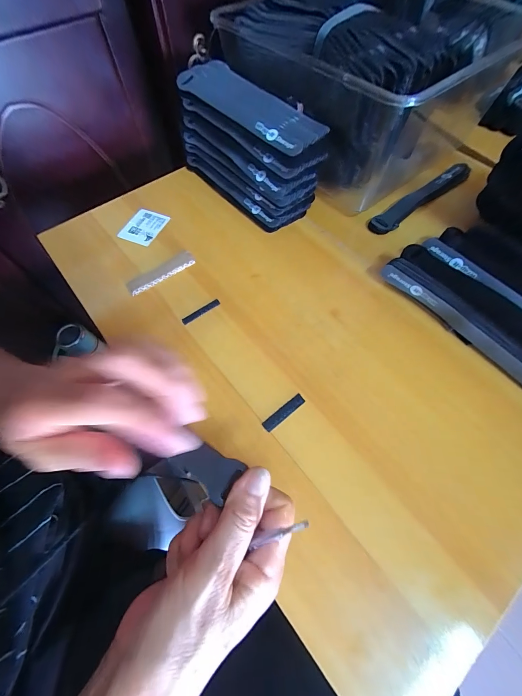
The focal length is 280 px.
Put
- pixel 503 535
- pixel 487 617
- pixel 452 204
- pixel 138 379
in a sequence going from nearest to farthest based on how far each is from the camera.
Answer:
1. pixel 138 379
2. pixel 487 617
3. pixel 503 535
4. pixel 452 204

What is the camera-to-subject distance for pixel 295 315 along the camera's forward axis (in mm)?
319

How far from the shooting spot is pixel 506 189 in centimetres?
30.4

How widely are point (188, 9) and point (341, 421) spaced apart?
1.900 feet

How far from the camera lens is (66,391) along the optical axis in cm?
13.2

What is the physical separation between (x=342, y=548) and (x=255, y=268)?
11.49 inches

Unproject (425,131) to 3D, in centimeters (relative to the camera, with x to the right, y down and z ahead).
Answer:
(26.9, -35.3, 46.0)

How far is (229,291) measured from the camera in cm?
33.1

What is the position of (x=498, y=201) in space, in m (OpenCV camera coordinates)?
(0.263, -0.162, 0.313)

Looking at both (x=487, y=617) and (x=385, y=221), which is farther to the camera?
(x=385, y=221)

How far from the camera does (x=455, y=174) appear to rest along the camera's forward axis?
41.7 centimetres

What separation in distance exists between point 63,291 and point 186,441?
513mm

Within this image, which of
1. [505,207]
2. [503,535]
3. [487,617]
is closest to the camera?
[487,617]

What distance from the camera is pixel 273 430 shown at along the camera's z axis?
10.26 inches

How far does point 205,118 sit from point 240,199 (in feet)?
0.332

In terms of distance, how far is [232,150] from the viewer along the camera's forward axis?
0.351m

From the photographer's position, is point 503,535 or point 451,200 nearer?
point 503,535

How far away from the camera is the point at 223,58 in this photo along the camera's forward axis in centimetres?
36.7

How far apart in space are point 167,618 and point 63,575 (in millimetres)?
240

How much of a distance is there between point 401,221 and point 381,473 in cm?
32.3

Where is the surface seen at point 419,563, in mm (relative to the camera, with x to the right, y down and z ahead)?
(123, 167, 218)

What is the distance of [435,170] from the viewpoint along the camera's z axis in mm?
423

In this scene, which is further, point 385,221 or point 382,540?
point 385,221
